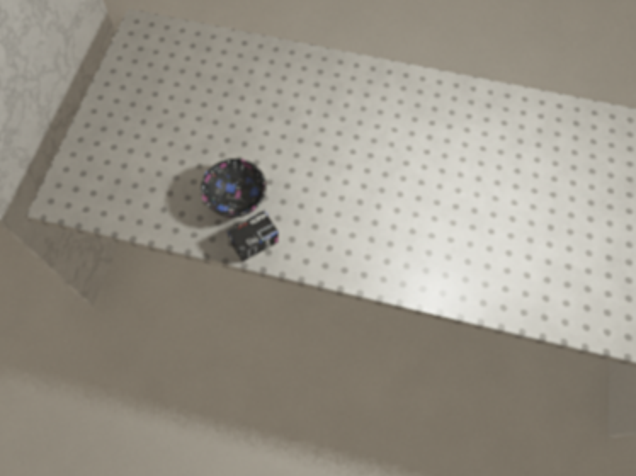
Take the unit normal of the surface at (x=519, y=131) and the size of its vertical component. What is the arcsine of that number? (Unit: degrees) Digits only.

90

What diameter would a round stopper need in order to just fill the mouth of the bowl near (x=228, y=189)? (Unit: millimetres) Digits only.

132

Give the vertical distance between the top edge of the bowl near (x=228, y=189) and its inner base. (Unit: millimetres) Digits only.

56

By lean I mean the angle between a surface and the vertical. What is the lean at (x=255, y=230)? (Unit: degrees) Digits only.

89

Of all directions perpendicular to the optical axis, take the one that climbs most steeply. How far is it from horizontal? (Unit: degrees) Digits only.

24

